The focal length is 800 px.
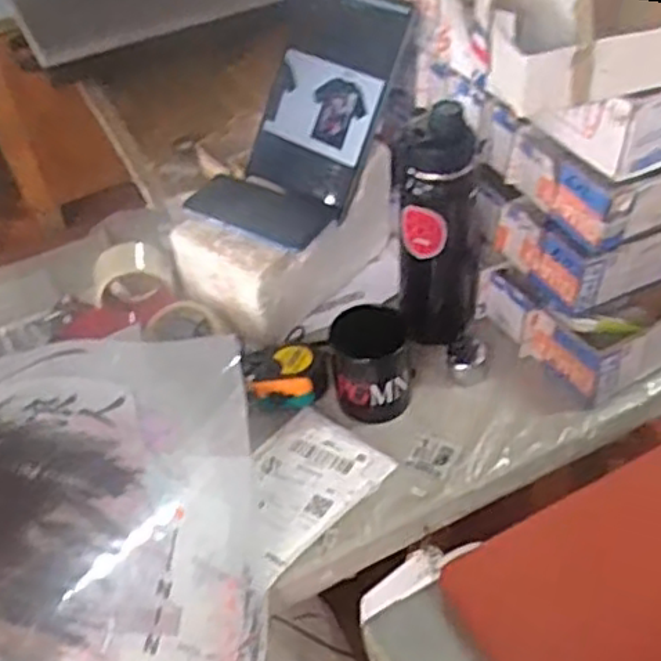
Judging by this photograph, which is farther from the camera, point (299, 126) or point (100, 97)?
point (100, 97)

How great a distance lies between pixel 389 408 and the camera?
869 millimetres

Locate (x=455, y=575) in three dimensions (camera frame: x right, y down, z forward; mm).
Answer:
(93, 182, 594)

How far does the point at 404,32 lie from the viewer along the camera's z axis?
2.905 ft

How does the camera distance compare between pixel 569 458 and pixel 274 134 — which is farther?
pixel 274 134

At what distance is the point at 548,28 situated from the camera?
661 mm

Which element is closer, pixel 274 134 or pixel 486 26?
pixel 486 26

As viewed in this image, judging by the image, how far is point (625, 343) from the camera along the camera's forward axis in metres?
0.812

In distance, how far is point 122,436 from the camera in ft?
2.316

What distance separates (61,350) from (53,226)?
192.0 centimetres

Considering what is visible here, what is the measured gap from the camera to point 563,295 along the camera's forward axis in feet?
2.721

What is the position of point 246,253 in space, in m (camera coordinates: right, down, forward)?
(-0.094, -0.087, 0.894)

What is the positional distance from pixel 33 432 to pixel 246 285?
0.294m

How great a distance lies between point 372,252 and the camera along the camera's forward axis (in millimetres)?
1039

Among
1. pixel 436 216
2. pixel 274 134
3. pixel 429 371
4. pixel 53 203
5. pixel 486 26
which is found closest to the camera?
pixel 486 26

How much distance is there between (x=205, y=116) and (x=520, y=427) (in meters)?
0.943

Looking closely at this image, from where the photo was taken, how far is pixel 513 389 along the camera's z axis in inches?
34.55

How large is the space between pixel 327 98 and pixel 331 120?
2.8 centimetres

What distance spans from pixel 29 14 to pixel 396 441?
1.240 meters

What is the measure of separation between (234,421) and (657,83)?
48.3 cm

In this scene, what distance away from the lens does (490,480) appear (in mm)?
805

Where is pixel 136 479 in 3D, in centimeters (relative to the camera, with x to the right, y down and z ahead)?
(-16.3, 12.4, 66.6)

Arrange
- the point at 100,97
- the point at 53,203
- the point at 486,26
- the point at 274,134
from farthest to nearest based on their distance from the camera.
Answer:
the point at 53,203, the point at 100,97, the point at 274,134, the point at 486,26
